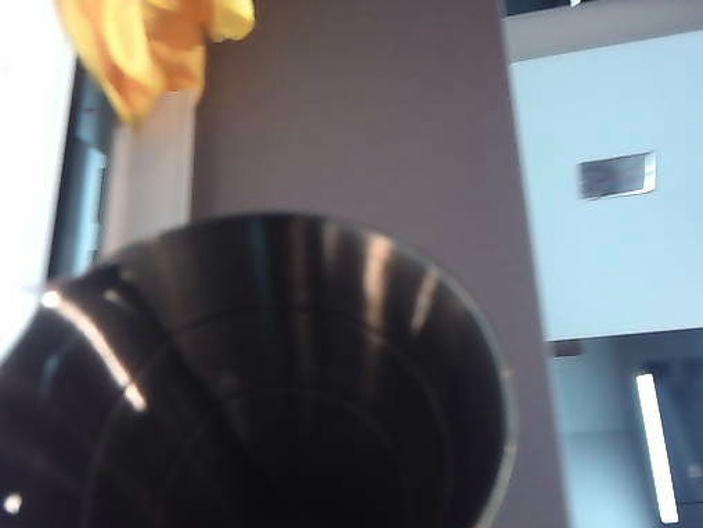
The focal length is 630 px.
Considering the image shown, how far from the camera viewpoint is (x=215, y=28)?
1.887ft

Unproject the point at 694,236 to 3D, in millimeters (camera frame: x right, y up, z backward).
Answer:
(1140, 92, -2085)

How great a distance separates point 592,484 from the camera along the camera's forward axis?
496.9 cm

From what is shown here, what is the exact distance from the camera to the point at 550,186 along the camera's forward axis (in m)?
2.05

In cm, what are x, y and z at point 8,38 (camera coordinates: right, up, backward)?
(-23.2, 15.3, -43.0)

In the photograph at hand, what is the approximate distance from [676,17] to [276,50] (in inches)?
66.72

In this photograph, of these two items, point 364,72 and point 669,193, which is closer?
point 364,72

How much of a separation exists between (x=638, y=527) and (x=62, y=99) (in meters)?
5.19

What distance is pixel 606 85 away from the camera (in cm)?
187.2

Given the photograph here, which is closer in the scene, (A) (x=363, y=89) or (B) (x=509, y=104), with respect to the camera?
(B) (x=509, y=104)

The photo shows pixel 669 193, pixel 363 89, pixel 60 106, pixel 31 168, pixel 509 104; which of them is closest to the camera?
pixel 31 168

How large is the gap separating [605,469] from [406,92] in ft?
16.92

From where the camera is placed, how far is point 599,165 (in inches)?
78.53

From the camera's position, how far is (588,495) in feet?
16.22

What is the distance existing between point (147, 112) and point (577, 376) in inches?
206.49

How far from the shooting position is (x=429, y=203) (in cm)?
51.9

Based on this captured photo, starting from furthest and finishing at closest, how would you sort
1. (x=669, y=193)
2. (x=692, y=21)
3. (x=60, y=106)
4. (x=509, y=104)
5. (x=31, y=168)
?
(x=669, y=193), (x=692, y=21), (x=509, y=104), (x=60, y=106), (x=31, y=168)

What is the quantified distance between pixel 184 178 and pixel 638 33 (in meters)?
1.70

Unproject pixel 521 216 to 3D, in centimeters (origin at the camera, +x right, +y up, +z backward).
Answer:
(13.5, 3.7, -49.7)

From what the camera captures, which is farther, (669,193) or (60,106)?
(669,193)

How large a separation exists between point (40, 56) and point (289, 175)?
8.24 inches

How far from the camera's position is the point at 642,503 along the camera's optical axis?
479.6 cm

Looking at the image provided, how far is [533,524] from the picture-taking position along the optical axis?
0.43 m
